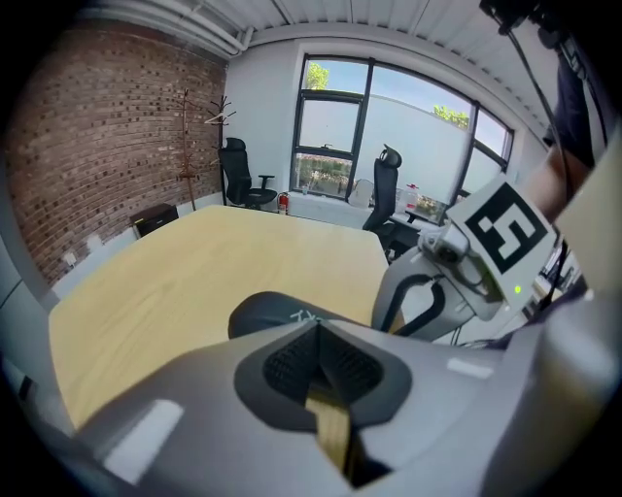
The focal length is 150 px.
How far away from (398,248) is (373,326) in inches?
40.68

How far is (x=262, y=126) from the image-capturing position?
153.4 centimetres

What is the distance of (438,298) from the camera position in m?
0.114

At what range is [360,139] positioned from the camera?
163.0 cm

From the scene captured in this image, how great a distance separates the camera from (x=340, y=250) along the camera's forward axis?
31.1cm

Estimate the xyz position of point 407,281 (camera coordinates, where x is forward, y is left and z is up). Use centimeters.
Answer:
(13.6, -9.7, -3.6)

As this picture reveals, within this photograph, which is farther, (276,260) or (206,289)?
(276,260)

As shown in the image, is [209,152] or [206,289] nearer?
[206,289]

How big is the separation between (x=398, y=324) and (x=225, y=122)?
260.9cm

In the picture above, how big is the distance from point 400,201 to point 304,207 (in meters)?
1.318

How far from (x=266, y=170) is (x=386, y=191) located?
1.580 meters

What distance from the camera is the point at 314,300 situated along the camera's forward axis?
19.4 centimetres

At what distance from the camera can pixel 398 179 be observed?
1743 millimetres

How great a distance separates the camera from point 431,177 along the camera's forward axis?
5.288ft

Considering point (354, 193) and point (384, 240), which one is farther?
point (354, 193)

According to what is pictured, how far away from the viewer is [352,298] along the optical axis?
20.4 centimetres

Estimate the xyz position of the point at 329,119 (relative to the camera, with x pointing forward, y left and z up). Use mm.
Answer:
(1577, -203, 1702)

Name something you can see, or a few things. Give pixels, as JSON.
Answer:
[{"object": "brick wall", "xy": [87, 146]}]
